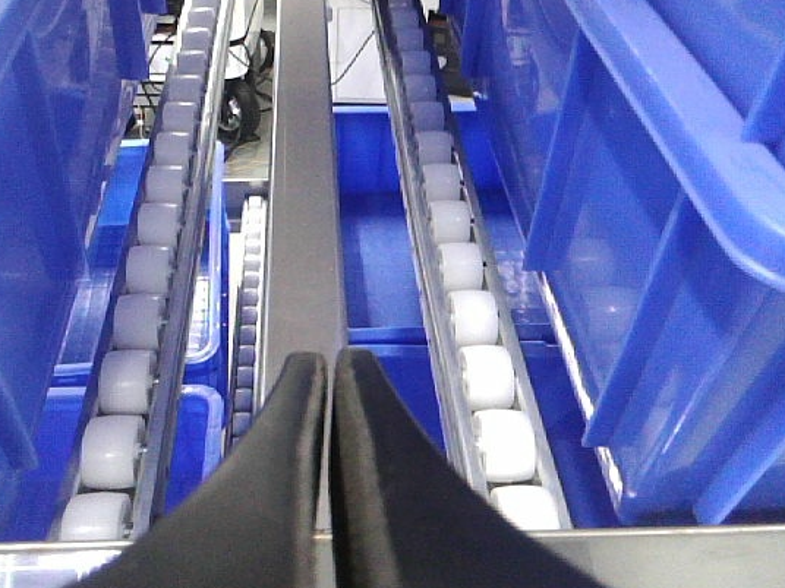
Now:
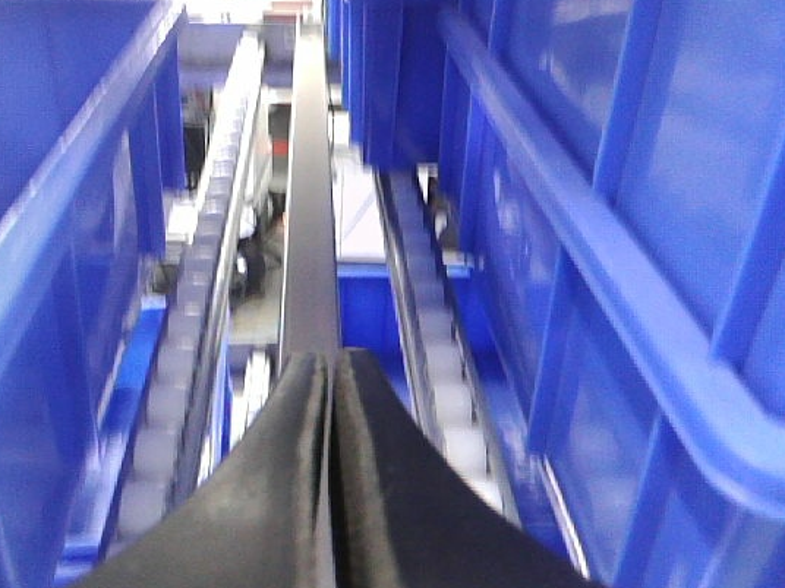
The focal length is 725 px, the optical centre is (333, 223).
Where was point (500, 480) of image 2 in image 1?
[495, 296]
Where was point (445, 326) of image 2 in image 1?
[445, 146]
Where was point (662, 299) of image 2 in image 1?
[692, 80]
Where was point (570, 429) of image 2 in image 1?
[572, 239]
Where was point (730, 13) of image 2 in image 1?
out of view
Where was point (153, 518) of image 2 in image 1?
[146, 331]
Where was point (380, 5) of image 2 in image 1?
out of view
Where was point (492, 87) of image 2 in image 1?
out of view
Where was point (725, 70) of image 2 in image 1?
out of view
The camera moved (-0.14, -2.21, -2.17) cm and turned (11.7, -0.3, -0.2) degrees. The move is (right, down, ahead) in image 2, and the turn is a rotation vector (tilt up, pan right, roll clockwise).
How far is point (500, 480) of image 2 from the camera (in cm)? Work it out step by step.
Match in image 1: (495, 296)
Lens distortion: small
With the camera's turn undone = (495, 296) rotated by (-11.7, 0.3, 0.2) degrees = (506, 452)
Parallax in y = 452 - 480 = -28 px
Pixels from centre = 452 - 223 = 229 px
Depth = (focal length × move down - pixels from centre × move ahead) / parallax = (725 × (-2.21) - 229 × (-2.17)) / (-28) = (-1602.25 - (-496.93)) / (-28) = -1105.32 / (-28) = 39.5 cm
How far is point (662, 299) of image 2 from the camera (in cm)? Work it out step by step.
Match in image 1: (692, 80)
Lens distortion: small
With the camera's turn undone = (692, 80) rotated by (-11.7, 0.3, 0.2) degrees = (690, 231)
Parallax in y = 231 - 299 = -68 px
Pixels from centre = 231 - 223 = 8 px
Depth = (focal length × move down - pixels from centre × move ahead) / parallax = (725 × (-2.21) - 8 × (-2.17)) / (-68) = (-1602.25 - (-17.36)) / (-68) = -1584.89 / (-68) = 23.3 cm
